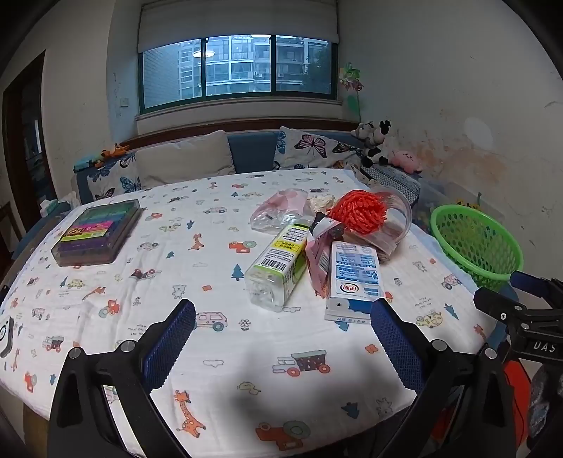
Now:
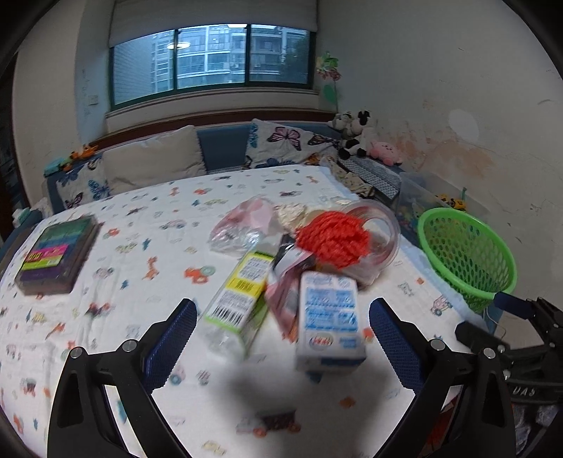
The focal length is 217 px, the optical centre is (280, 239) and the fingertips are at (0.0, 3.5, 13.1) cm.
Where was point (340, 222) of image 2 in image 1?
[363, 196]
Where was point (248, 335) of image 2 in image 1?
[289, 285]
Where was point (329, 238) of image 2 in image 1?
[355, 208]
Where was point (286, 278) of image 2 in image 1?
[321, 241]
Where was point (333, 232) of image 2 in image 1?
[357, 203]
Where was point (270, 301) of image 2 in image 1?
[309, 253]
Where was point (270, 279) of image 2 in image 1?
[308, 238]
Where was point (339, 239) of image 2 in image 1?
[362, 208]
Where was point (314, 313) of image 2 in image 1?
[343, 268]
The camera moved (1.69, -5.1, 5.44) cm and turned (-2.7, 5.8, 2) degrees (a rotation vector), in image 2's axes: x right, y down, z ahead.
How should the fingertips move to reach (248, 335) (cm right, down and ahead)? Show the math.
Same point in image 1: (289, 285)
Lens distortion: too large to triangulate
Depth ≈ 19.5 cm
Right of the camera ≈ -3.1 cm
Down from the camera ≈ 9.2 cm
Offset = (right, down, depth) - fingertips = (-3.1, 9.2, 19.5) - (0.0, 3.5, 13.1) = (-3.1, 5.7, 6.4) cm
Between the fingers? no
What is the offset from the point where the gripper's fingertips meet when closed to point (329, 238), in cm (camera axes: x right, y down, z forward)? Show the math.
Same point in image 1: (355, 208)
Lens distortion: small
Corrected for the turn = (355, 208) rotated by (2.7, -5.8, -2) degrees = (330, 196)
Shift in y = 196 - 238 = -42 px
Pixels from centre = 196 - 239 = -43 px
Depth = (focal length · move down - pixels from centre · move ahead) / shift = (217 · (-5.1) - (-43) · 5.44) / (-42) = (-1106.7 - (-233.92)) / (-42) = -872.78 / (-42) = 20.8 cm
Right of the camera = (x - centre x) · depth / focal length = (329 - 280) · 20.8 / 217 = 4.7 cm
Down from the camera = (y - centre y) · depth / focal length = (238 - 239) · 20.8 / 217 = -0.1 cm
Offset = (right, down, depth) - fingertips = (4.7, -0.1, 20.8) - (0.0, 3.5, 13.1) = (4.7, -3.6, 7.7) cm
Between the fingers? no
